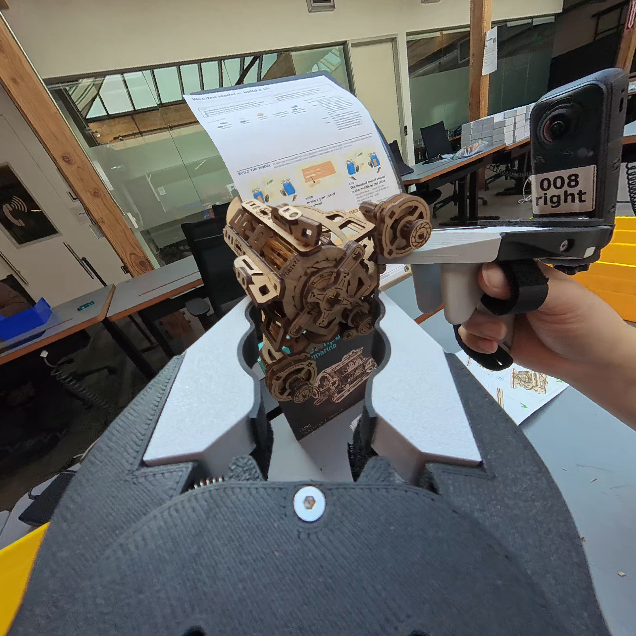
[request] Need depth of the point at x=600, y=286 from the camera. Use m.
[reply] 0.443 meters, roughly.
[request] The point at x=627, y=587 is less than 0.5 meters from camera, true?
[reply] Yep
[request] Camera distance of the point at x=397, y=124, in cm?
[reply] The depth is 470.9 centimeters.
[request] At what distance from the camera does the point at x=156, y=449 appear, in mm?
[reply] Maybe 63 millimeters.
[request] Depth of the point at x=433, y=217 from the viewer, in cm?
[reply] 367.1 centimeters.
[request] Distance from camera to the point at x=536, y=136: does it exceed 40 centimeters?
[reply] Nope
